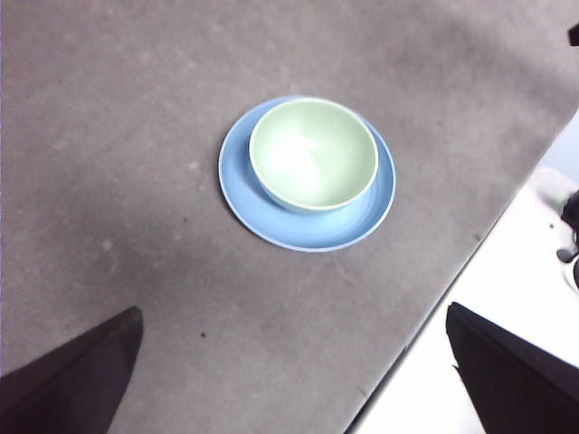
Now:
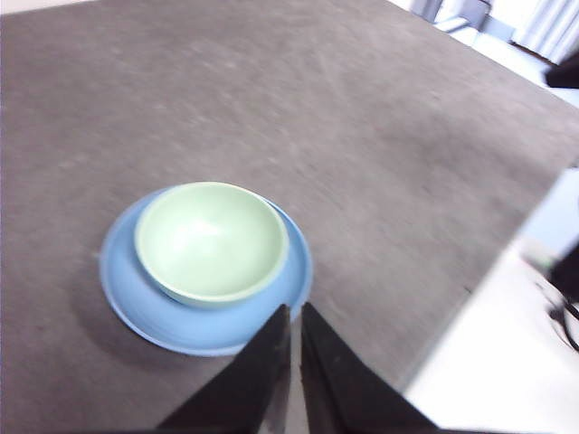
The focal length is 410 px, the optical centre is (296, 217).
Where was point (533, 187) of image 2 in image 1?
[559, 106]
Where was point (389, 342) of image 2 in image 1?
[397, 301]
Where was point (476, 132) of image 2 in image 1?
[501, 40]
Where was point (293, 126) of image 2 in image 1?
[293, 59]
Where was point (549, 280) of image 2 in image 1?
[563, 218]
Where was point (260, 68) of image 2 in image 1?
out of view
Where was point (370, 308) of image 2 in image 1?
[378, 269]
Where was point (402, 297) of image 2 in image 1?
[410, 254]
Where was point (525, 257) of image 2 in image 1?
[541, 193]
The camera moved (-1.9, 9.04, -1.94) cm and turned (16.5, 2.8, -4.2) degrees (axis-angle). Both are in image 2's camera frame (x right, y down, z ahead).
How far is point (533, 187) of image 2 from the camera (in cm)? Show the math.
Same point in image 1: (559, 106)
Lens distortion: small
Corrected for the turn = (559, 106) rotated by (-16.5, -2.8, 4.2) degrees = (528, 246)
Disparity in y = 246 - 187 = 59 px
Pixels from centre = 246 - 217 = 29 px
Depth = (focal length × move down - pixels from centre × move ahead) / disparity = (410 × 9.04 - 29 × (-1.94)) / 59 = (3706.4 - (-56.26)) / 59 = 3762.66 / 59 = 63.8 cm
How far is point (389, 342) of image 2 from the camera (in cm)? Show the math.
Same point in image 1: (397, 301)
Lens distortion: small
Corrected for the turn = (397, 301) rotated by (-16.5, -2.8, 4.2) degrees = (374, 441)
Disparity in y = 441 - 342 = 99 px
Pixels from centre = 441 - 217 = 224 px
Depth = (focal length × move down - pixels from centre × move ahead) / disparity = (410 × 9.04 - 224 × (-1.94)) / 99 = (3706.4 - (-434.56)) / 99 = 4140.96 / 99 = 41.8 cm
